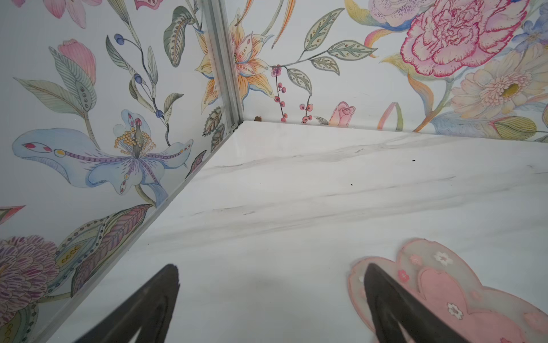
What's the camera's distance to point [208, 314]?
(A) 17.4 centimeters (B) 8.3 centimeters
A
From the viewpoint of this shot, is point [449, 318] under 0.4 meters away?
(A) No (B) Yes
B
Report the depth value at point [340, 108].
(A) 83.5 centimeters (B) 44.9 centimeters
B
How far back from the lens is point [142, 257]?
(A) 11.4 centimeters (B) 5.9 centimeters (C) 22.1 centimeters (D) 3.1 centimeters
C
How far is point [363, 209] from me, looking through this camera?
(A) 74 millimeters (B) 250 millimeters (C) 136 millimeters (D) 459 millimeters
B
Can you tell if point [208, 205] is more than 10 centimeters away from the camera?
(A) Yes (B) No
A
